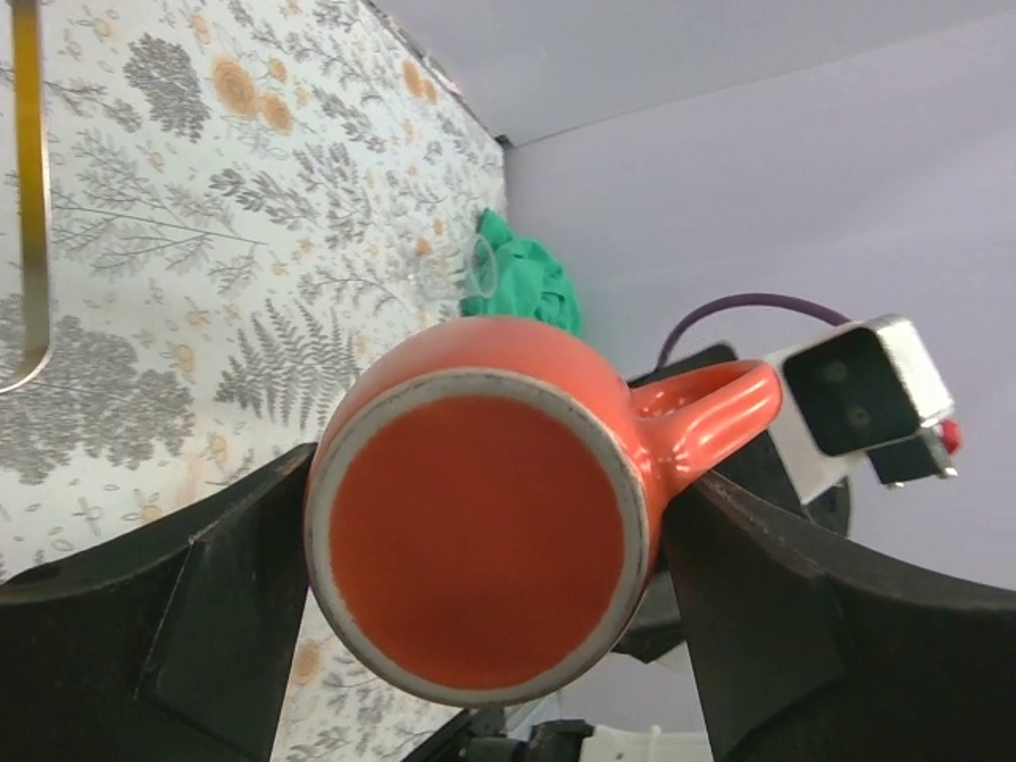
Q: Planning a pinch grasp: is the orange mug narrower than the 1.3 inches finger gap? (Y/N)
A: N.
